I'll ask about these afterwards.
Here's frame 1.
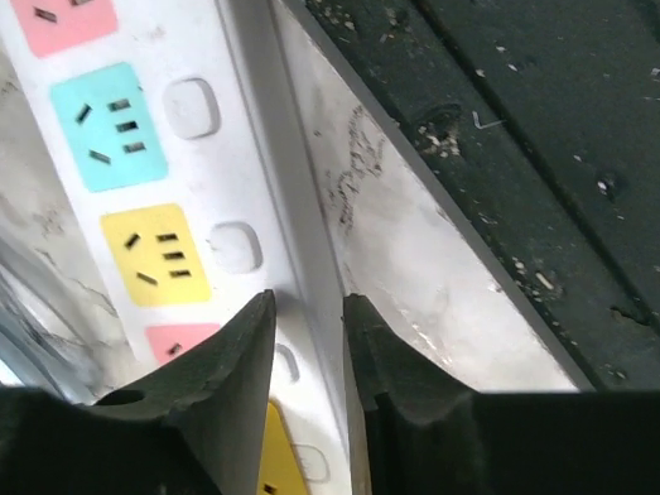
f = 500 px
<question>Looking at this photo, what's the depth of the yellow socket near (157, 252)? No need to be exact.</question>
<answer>Roughly 16 cm.</answer>
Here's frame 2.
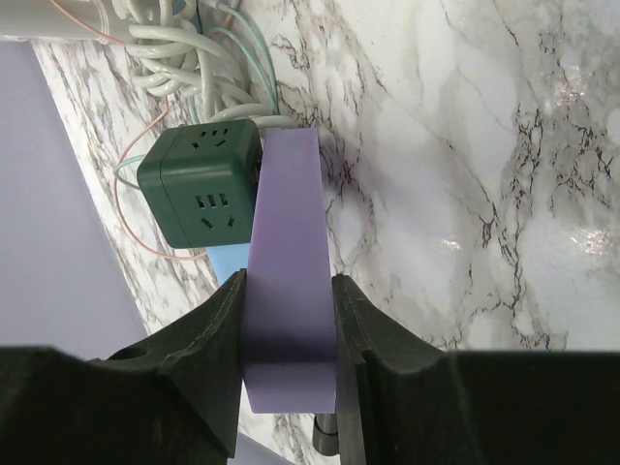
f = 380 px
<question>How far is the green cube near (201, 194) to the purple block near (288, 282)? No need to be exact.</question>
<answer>Roughly 9 cm.</answer>
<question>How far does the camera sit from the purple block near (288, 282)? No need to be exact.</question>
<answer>Roughly 13 cm.</answer>
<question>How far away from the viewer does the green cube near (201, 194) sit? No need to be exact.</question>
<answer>Roughly 19 cm.</answer>
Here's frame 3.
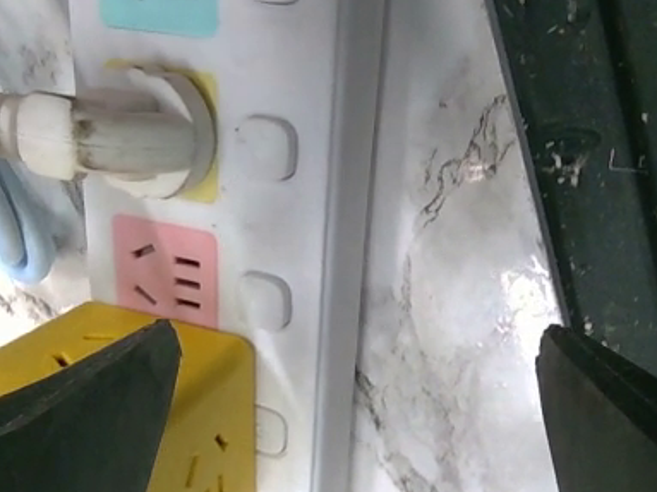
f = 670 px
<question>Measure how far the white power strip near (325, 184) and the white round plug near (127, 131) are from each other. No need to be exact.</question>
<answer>Roughly 5 cm.</answer>
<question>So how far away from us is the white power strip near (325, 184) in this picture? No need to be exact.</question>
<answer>Roughly 17 cm.</answer>
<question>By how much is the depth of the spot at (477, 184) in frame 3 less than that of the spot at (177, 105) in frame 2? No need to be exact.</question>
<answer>17 cm.</answer>
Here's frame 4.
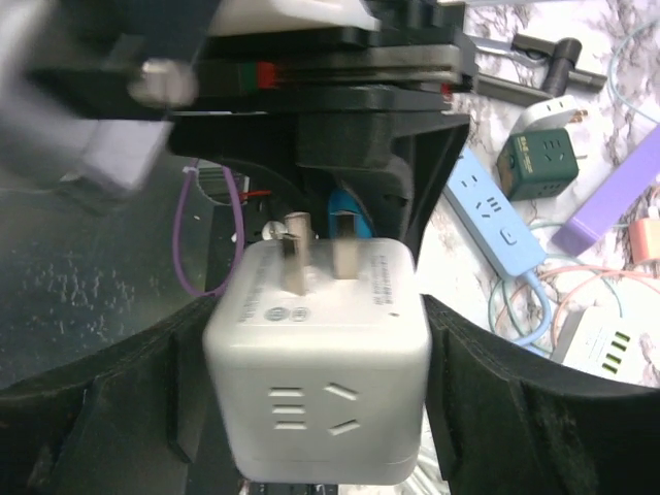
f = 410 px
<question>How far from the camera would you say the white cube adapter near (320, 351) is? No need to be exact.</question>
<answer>Roughly 10 cm.</answer>
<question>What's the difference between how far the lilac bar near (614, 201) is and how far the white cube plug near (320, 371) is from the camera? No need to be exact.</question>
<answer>Roughly 28 cm.</answer>
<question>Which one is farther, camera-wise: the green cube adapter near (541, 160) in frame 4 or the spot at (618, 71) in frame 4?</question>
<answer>The spot at (618, 71) in frame 4.</answer>
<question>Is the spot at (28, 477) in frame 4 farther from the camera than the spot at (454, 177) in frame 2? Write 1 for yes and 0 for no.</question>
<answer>0</answer>
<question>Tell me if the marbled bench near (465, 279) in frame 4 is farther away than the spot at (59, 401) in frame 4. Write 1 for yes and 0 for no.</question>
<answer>1</answer>
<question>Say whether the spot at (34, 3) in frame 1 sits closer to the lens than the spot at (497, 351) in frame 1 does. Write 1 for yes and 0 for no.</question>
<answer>1</answer>
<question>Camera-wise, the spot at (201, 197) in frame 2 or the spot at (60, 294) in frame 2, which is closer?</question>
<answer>The spot at (201, 197) in frame 2.</answer>
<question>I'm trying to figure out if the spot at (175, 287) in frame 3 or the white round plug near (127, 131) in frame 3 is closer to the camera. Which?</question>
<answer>The white round plug near (127, 131) in frame 3.</answer>
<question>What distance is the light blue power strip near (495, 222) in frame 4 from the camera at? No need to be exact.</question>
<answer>Roughly 41 cm.</answer>
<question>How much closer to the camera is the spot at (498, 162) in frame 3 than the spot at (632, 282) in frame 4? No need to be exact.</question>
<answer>23 cm.</answer>
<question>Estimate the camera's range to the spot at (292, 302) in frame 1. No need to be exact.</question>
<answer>Roughly 15 cm.</answer>
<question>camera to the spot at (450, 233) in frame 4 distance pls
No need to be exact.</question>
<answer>Roughly 44 cm.</answer>
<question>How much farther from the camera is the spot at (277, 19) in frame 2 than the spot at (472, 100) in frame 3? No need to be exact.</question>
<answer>6 cm.</answer>
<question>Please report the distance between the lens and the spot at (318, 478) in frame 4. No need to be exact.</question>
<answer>Roughly 12 cm.</answer>
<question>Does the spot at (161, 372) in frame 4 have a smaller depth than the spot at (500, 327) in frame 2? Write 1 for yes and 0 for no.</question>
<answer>1</answer>
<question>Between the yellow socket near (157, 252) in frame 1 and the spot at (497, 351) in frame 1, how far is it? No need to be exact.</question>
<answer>Roughly 12 cm.</answer>
